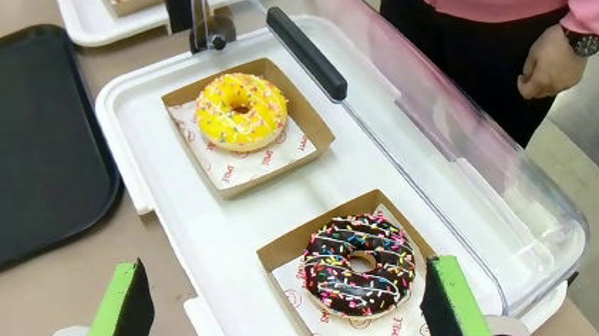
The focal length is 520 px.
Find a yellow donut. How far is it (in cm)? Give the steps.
Location: (241, 110)
Opposite edges: (197, 112), (286, 112)
Span in pixels = 286 - 197 = 89 px
Actual span ≈ 9.1 cm
Distance = focal length * actual span / span in pixels = 520 * 9.1 / 89 = 53.2 cm
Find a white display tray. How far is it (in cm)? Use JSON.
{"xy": [215, 235], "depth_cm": 45.4}
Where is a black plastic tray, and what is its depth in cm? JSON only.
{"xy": [7, 171], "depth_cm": 48.4}
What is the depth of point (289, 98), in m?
0.553
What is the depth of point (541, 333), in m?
0.398
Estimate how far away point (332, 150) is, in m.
0.528
